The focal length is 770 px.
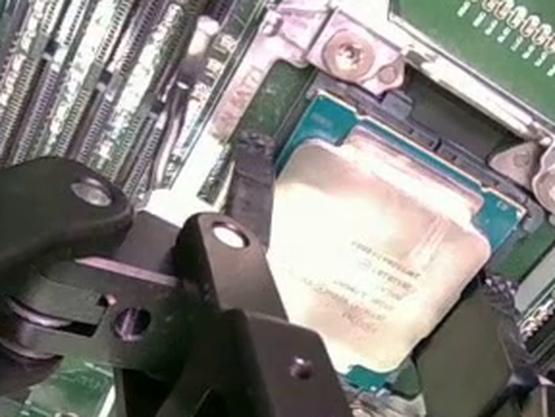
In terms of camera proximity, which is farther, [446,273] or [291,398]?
[446,273]

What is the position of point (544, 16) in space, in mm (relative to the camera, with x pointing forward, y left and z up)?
(132, -45, 32)

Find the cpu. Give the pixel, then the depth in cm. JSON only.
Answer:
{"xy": [372, 240], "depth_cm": 14.2}

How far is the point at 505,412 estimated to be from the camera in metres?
0.12

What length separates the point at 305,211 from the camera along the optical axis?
0.14 meters

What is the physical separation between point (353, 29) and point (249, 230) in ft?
0.13

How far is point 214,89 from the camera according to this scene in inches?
5.56

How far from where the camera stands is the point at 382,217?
14.0 centimetres

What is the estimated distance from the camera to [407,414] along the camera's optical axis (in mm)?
171

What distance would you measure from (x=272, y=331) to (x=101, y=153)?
0.244 feet

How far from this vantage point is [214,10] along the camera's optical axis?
0.443 feet

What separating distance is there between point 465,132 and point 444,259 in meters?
0.02

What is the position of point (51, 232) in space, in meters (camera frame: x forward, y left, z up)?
(0.093, 0.027, -0.003)

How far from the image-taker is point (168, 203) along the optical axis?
122 millimetres

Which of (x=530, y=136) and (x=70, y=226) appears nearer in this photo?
(x=70, y=226)

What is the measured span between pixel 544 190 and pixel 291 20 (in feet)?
0.18

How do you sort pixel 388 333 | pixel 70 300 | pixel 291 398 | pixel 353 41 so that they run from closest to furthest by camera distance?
pixel 291 398, pixel 70 300, pixel 353 41, pixel 388 333

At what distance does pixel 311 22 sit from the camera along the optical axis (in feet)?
0.44
